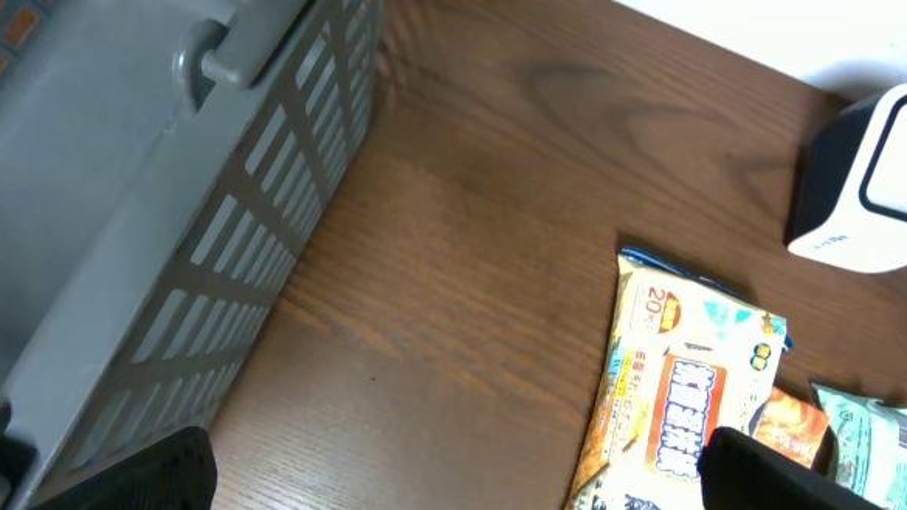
how much further forward from the fingertips to the barcode
(A) 0.213 metres
(B) 0.109 metres
(A)
Whether the barcode is to the gripper's right.
(A) Yes
(B) No
(A)
